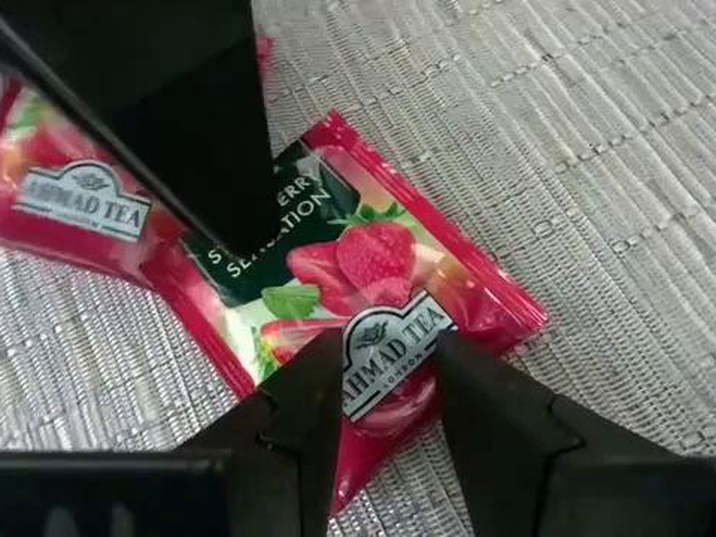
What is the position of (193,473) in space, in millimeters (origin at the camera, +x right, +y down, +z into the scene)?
(-12, 15, 34)

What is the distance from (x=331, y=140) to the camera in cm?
12.0

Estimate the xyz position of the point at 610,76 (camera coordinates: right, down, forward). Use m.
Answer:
(0.065, -0.050, 0.125)

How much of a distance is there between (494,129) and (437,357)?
62mm

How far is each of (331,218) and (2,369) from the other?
0.089 m

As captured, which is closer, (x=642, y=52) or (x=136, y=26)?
(x=136, y=26)

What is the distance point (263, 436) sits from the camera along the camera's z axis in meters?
0.060

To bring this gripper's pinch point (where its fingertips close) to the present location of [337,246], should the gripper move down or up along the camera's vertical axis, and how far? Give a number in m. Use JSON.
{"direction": "up", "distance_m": 0.025}

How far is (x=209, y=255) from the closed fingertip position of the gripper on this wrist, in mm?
51

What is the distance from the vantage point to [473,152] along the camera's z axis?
0.123 metres

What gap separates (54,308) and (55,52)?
76 mm

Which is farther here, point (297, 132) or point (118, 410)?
point (297, 132)

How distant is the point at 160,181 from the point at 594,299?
0.308 ft

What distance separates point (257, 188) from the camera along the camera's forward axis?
9.3 centimetres

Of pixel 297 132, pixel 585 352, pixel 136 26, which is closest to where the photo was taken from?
pixel 136 26

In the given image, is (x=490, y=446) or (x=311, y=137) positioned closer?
(x=490, y=446)

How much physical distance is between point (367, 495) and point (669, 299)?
80 mm

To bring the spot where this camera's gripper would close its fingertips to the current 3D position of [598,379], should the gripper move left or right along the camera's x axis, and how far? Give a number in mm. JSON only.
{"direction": "right", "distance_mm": 43}

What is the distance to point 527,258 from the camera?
0.114 metres

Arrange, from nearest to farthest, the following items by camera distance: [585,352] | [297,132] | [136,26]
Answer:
1. [136,26]
2. [585,352]
3. [297,132]

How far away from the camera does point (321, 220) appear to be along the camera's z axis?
0.114 m

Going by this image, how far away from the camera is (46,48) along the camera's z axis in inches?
2.55

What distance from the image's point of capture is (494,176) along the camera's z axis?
121 millimetres

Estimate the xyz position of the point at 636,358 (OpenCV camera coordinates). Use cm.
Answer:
(6.1, 2.0, 10.5)

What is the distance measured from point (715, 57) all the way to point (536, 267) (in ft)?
0.243

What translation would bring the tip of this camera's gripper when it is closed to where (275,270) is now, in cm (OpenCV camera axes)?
(-2.9, -2.0, 0.3)

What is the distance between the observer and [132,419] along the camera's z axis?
0.361 feet
